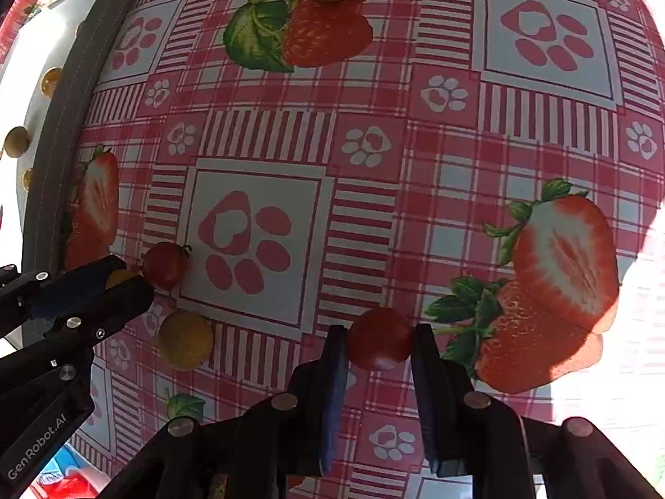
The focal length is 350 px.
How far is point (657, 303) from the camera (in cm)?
11.8
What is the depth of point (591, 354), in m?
0.12
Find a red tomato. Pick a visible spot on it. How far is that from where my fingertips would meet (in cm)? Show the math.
Where the fingertips would meet: at (380, 344), depth: about 12.9 cm
Red tomato: at (381, 336), depth: about 11.0 cm
Forward = object depth - fingertip depth = 11.0 - 12.9 = -1.9 cm
Right of the fingertips: about 0.0 cm
Down from the fingertips: about -0.8 cm
Straight-line distance = sqrt(forward^2 + right^2 + down^2) = sqrt((-1.9)^2 + 0.0^2 + (-0.8)^2) = 2.1 cm
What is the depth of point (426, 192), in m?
0.13
